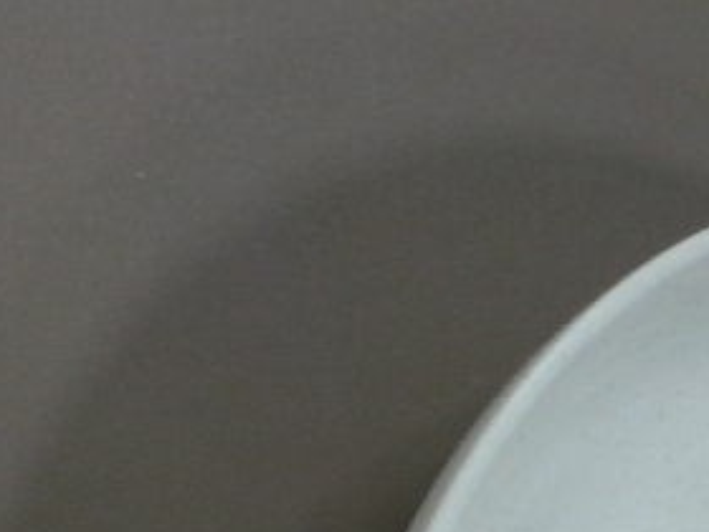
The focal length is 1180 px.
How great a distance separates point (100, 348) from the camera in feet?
0.60

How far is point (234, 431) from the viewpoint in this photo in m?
0.19

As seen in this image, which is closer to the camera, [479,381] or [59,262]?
[59,262]

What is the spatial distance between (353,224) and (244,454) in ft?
0.14

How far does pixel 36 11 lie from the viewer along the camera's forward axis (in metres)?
0.18

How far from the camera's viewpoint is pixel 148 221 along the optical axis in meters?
0.19

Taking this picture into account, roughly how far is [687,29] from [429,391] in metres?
0.09

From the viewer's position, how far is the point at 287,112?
0.20 meters

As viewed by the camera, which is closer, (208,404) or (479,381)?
(208,404)

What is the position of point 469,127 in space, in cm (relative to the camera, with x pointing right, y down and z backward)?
(2.0, -2.4, -21.3)

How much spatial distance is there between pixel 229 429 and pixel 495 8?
0.09 meters

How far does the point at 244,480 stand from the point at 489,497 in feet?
0.13

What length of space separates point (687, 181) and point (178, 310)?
104 mm

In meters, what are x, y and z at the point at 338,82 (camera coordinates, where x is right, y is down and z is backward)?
(-0.003, -0.031, -0.202)

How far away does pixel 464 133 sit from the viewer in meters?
0.21

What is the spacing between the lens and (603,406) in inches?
7.62

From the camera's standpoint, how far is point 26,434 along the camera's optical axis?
17.6cm

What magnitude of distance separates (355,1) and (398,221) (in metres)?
0.04

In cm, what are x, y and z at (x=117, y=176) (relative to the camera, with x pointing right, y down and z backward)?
(-3.8, -1.4, -18.5)

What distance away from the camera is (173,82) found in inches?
7.48
